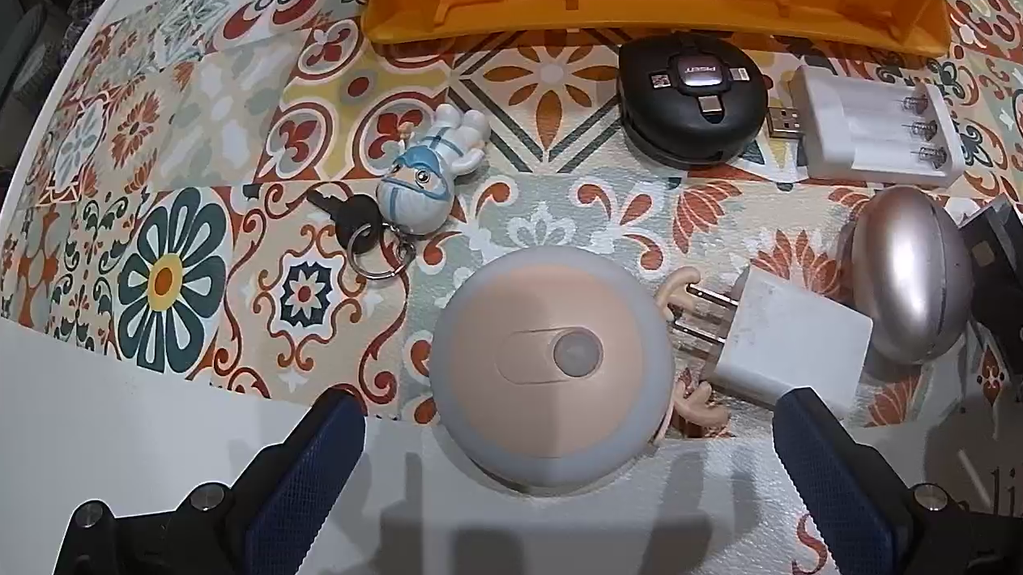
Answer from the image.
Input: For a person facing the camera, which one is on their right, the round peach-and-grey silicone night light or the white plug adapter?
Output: The round peach-and-grey silicone night light.
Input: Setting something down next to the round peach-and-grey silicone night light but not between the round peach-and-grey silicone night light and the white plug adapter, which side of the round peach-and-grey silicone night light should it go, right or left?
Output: Left.
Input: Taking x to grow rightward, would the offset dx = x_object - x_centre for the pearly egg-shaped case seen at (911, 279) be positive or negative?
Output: Positive.
